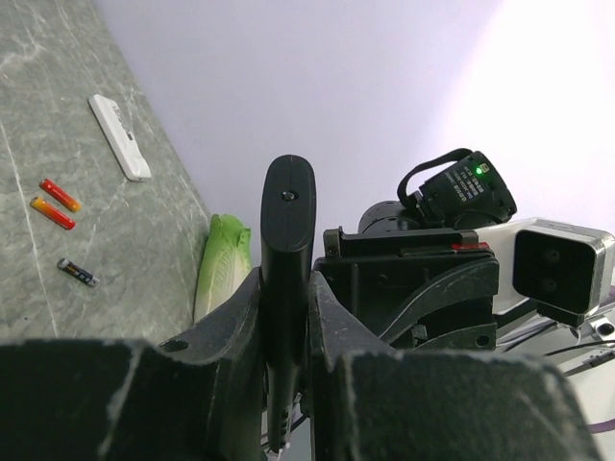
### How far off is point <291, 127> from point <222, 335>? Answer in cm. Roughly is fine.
72 centimetres

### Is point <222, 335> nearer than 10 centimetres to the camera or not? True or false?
true

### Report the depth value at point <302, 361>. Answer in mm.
125 millimetres

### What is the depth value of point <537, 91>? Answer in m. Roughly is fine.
0.72 metres

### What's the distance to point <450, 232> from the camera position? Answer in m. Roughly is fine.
0.22 metres

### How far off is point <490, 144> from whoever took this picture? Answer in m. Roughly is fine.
0.75 metres

